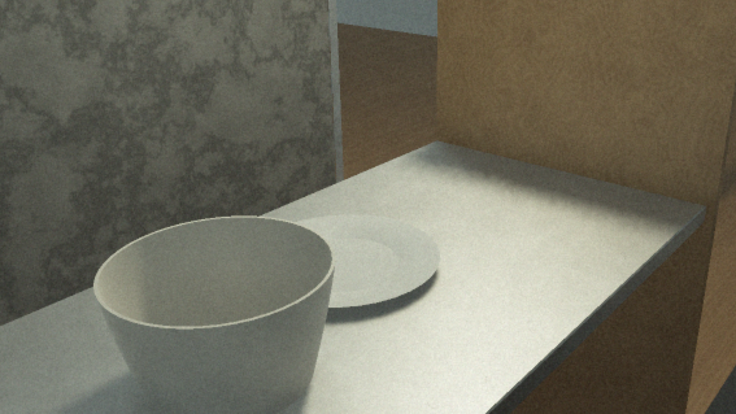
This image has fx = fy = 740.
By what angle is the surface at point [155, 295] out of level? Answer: About 77°.
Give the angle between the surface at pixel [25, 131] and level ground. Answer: About 90°.
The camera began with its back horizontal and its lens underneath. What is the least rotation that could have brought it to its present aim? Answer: About 66°.
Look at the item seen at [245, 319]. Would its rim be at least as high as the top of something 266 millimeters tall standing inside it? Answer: No.
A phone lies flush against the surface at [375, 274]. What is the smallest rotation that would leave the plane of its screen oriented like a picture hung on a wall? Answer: About 90°.
